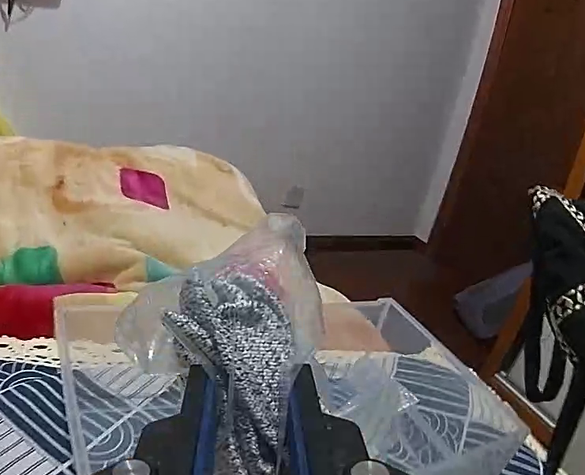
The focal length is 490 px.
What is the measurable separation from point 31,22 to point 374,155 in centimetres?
150.3

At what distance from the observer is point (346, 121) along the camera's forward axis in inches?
77.55

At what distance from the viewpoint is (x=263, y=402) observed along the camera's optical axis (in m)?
0.105

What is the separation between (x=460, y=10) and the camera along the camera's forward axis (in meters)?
2.020

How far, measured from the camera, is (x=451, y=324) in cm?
188.6

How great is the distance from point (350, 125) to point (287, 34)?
496mm

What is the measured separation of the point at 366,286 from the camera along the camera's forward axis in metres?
2.021

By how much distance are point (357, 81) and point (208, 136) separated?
2.176ft

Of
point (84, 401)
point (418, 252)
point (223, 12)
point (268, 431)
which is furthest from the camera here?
point (418, 252)

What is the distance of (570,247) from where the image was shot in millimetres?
167

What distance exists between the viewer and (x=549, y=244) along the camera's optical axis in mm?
174

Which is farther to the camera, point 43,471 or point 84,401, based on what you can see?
point 84,401

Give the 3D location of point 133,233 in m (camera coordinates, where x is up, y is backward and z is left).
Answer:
(0.006, -0.640, 0.217)

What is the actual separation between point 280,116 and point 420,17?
79.8cm

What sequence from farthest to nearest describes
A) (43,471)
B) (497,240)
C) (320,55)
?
(497,240) > (320,55) > (43,471)

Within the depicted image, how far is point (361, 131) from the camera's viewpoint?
2.033 m

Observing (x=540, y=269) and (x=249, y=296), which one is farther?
(x=540, y=269)

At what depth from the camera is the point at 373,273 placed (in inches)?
84.55

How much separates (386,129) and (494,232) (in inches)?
27.08

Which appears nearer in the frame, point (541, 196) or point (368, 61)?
point (541, 196)

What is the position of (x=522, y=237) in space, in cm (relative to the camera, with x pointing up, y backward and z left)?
(1.0, -198.3, -101.9)

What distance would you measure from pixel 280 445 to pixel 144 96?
154.8cm

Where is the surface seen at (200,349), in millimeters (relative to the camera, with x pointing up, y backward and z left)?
(-26, -110, 21)
